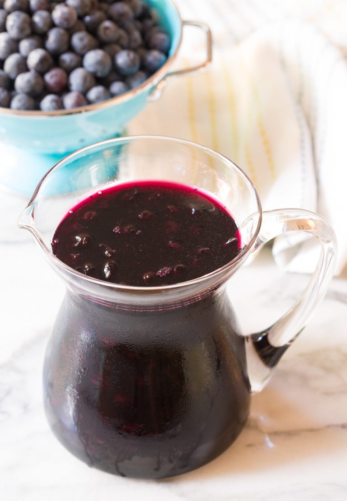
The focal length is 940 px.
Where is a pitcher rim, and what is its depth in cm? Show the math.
Location: (142, 288)
Endpoints: (18, 220), (260, 214)
Size in pixels = √((260 - 18)² + (220 - 214)²) = 242 px
Real size ≈ 9.3 cm
Distance from the camera = focal length × real size / size in pixels = 940 × 9.3 / 242 = 36.1 cm
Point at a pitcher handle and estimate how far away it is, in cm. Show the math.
Location: (304, 305)
Endpoints: (259, 390), (310, 212)
Size in pixels = √((310 - 259)² + (390 - 212)²) = 185 px
Real size ≈ 8.1 cm
Distance from the camera = focal length × real size / size in pixels = 940 × 8.1 / 185 = 41.2 cm
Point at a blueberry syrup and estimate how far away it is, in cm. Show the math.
Location: (147, 348)
Endpoints: (146, 476), (147, 181)
Size in pixels = √((147 - 146)² + (476 - 181)²) = 295 px
Real size ≈ 12.2 cm
Distance from the camera = focal length × real size / size in pixels = 940 × 12.2 / 295 = 38.9 cm
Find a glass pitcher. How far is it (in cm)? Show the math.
Location: (161, 334)
Endpoints: (143, 477), (179, 141)
Size in pixels = √((179 - 143)² + (477 - 141)²) = 338 px
Real size ≈ 14.2 cm
Distance from the camera = focal length × real size / size in pixels = 940 × 14.2 / 338 = 39.5 cm
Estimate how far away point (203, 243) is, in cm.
38.2
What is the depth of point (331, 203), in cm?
54.3
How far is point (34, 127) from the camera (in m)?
0.534
